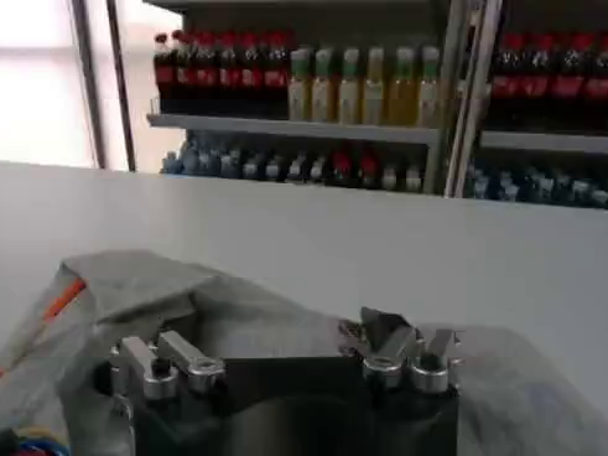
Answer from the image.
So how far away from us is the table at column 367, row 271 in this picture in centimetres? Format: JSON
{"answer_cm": 30.7}
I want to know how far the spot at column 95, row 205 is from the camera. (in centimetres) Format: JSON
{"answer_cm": 40.7}
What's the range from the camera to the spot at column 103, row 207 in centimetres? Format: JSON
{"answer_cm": 40.0}
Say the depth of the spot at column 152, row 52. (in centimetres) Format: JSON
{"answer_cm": 184.2}
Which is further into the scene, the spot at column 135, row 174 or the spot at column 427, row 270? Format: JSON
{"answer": "spot at column 135, row 174"}
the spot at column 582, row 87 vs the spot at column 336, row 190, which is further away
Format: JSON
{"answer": "spot at column 582, row 87"}
